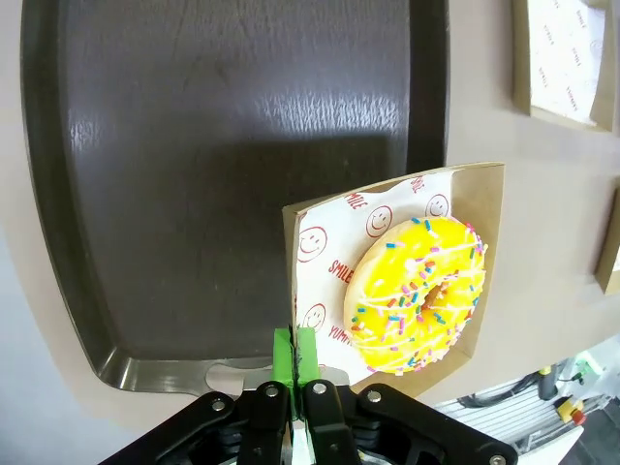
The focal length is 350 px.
Q: The paper-lined cardboard box at pixel (x=489, y=185) — depth (cm)? Just the number.
A: 18.3
Q: how far behind the yellow-iced donut at pixel (x=418, y=294), depth-wise, is the spot at (x=372, y=103) (cm)? Just the number.
A: 5.4
Q: what's the real distance the paper-lined cardboard box at pixel (x=489, y=185) to the spot at (x=239, y=129)
(Unit: cm) Just the number.
A: 16.2
Q: Which of the spot at (x=154, y=128) and the spot at (x=575, y=435) is the camera farther from?
A: spot at (x=575, y=435)
